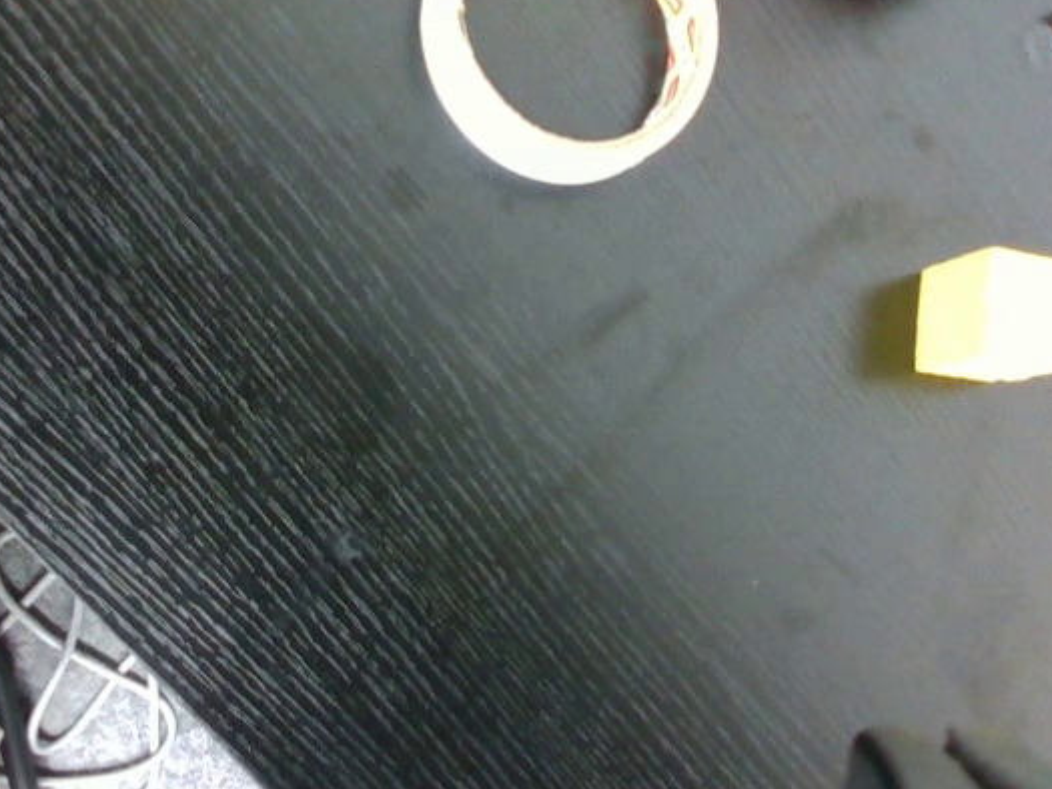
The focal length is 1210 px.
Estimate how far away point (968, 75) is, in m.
0.454
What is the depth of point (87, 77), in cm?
35.3
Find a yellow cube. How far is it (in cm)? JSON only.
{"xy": [998, 311], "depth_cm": 41.0}
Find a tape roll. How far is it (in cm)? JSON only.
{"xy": [572, 77], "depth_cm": 40.5}
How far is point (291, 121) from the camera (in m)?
0.371
